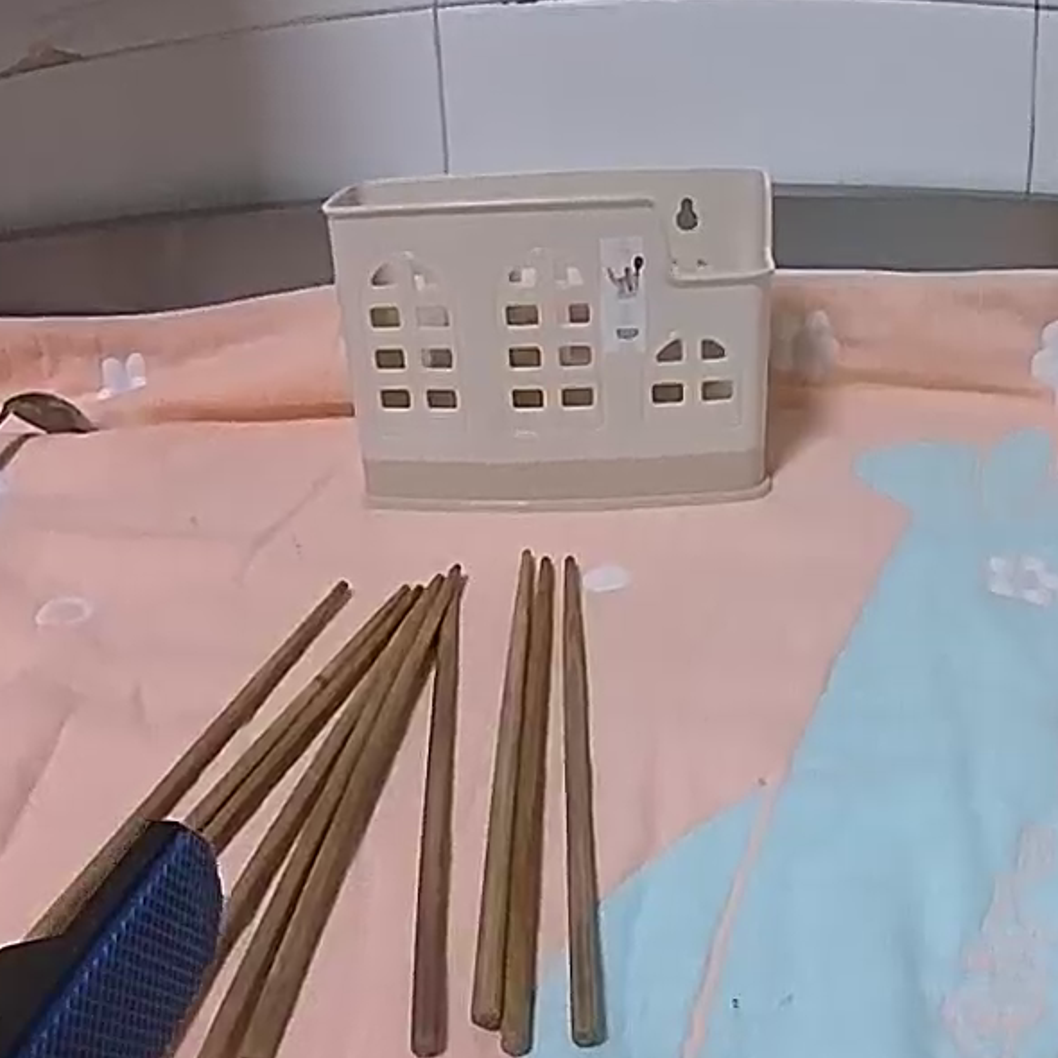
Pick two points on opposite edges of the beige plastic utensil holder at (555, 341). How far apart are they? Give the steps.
Real span ≈ 19.0 cm
Opposite edges: (345, 346), (771, 333)
Apparent span = sqrt((771 - 345)^2 + (346 - 333)^2) = 426 px
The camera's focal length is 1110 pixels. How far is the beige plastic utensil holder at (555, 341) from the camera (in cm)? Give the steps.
Distance from the camera = focal length * real span / apparent span = 1110 * 19.0 / 426 = 49.5 cm
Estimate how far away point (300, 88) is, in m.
0.578
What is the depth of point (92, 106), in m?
0.584
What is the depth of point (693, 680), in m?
0.387
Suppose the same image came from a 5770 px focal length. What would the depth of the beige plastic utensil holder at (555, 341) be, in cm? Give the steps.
Distance from the camera = focal length * real span / apparent span = 5770 * 19.0 / 426 = 257.3 cm
